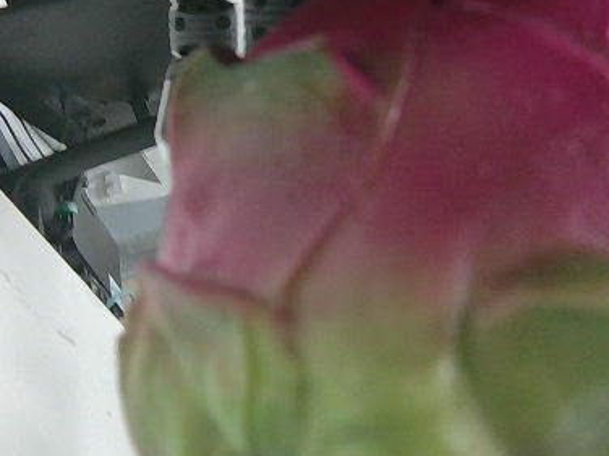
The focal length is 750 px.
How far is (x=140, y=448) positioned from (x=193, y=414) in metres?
0.012

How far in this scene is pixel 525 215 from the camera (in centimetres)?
7.3

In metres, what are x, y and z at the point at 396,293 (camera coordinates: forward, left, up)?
(0.074, -0.009, -0.006)

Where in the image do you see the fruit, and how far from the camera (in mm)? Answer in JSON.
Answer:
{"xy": [496, 274], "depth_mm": 73}

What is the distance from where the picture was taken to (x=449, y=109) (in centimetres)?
7.8

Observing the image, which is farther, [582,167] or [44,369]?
[44,369]

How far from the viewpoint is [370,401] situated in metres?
0.073

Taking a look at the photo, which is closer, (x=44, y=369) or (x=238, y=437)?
(x=238, y=437)

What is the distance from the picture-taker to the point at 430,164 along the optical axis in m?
0.077

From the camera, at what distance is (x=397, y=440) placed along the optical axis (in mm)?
72

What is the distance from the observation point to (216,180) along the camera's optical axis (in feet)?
0.286

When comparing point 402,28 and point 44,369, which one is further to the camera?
point 44,369

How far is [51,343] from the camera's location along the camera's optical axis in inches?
36.10

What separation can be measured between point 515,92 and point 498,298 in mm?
21

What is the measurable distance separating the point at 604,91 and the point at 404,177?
0.071ft

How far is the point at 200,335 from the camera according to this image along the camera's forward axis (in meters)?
0.081

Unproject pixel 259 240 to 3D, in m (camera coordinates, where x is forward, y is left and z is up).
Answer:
(0.082, 0.005, -0.001)
